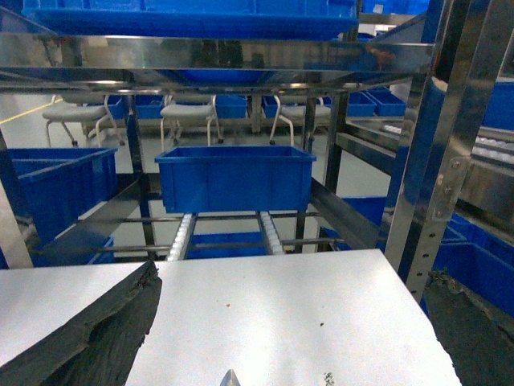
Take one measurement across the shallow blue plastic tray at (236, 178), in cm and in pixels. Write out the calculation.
Actual span ≈ 44.5 cm
Edge pixels: (160, 180), (310, 177)
Apparent span = √((310 − 160)² + (180 − 177)²) = 150 px
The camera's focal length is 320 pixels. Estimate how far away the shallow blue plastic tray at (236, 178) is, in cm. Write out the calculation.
Depth = focal length × actual span / apparent span = 320 × 44.5 / 150 = 94.9 cm
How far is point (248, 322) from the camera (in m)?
0.44
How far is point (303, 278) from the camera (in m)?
0.52
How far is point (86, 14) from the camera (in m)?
0.38
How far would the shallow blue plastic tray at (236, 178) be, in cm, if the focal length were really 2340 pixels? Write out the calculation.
Depth = focal length × actual span / apparent span = 2340 × 44.5 / 150 = 694.2 cm
